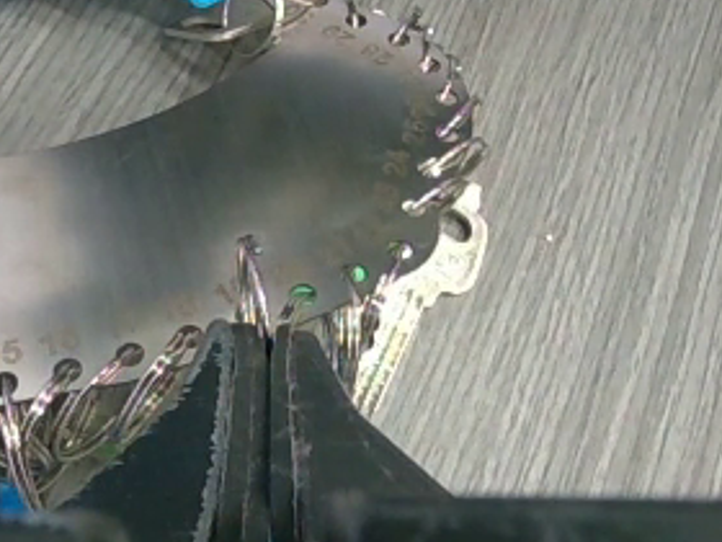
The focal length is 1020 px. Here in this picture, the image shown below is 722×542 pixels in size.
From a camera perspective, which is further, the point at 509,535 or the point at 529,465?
the point at 529,465

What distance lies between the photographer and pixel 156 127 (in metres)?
0.190

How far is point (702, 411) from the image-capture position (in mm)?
227

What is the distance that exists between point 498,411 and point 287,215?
64 mm

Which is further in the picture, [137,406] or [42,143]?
[42,143]

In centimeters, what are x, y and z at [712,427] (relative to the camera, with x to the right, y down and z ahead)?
(7.6, 3.4, 22.6)

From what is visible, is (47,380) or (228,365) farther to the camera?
(47,380)

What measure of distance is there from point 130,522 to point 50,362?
0.299 ft

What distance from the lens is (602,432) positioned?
0.717ft

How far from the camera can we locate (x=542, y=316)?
0.223 m

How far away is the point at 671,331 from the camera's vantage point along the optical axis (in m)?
0.232

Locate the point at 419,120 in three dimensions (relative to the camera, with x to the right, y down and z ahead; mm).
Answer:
(11, -30, 198)

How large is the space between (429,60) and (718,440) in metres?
0.103

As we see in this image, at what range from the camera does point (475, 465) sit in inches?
8.18

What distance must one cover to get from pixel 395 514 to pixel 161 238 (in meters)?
0.148

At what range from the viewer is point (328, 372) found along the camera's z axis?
122 millimetres

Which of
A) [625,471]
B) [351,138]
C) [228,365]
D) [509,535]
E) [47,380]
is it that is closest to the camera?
[509,535]

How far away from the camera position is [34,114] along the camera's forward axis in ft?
0.669

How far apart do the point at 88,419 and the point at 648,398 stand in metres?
0.121

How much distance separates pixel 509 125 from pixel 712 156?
0.175 ft

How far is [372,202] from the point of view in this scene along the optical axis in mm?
187

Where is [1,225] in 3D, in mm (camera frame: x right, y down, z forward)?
(-63, -8, 174)

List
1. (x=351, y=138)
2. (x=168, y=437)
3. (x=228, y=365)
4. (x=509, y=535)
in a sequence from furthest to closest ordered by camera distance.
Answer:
(x=351, y=138) > (x=228, y=365) > (x=168, y=437) > (x=509, y=535)
